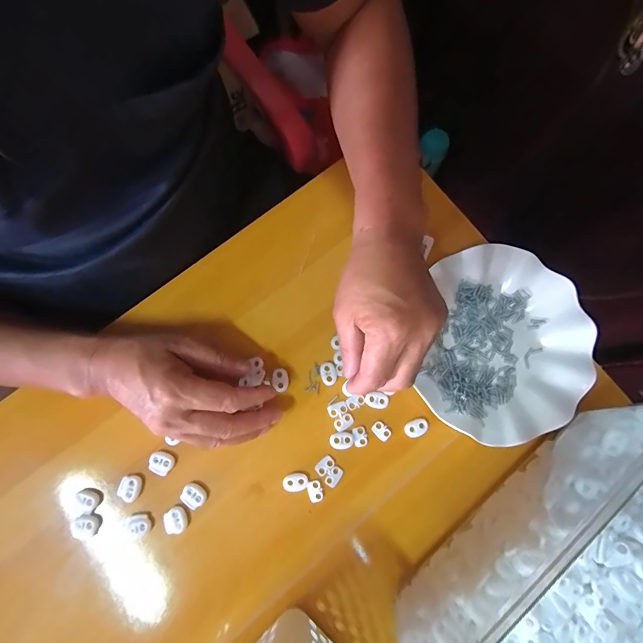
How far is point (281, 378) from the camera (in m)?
0.349
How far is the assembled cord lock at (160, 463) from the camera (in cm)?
33.6
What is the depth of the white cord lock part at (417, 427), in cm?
35.1
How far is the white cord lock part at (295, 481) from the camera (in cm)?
33.7
